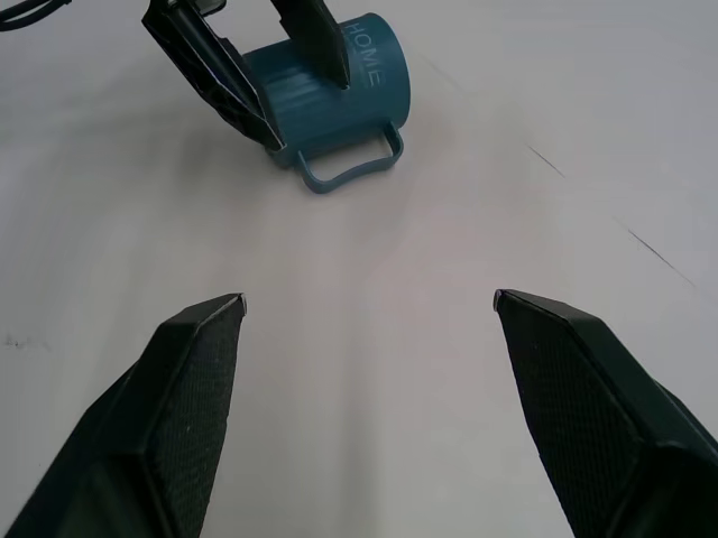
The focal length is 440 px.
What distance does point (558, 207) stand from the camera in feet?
0.841

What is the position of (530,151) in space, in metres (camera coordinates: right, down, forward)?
(0.113, -0.074, 0.280)

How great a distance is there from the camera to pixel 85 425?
6.0 cm

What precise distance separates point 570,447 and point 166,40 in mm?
205

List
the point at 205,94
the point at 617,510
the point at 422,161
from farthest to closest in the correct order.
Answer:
the point at 422,161, the point at 205,94, the point at 617,510

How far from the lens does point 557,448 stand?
0.075 m

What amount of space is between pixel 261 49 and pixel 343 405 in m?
0.191

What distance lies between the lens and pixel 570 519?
0.071 meters

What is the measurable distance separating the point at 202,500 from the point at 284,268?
6.99 inches

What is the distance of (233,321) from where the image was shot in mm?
95

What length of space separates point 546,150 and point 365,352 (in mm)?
177

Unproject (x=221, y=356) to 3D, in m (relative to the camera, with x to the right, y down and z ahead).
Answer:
(-0.025, 0.017, 0.084)

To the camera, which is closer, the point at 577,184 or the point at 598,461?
the point at 598,461

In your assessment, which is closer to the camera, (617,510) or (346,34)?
(617,510)

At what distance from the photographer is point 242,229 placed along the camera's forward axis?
25.9 cm

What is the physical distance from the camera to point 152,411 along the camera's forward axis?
2.33 inches

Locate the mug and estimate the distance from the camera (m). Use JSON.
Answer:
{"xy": [327, 90], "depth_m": 0.238}

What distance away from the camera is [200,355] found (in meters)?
0.073
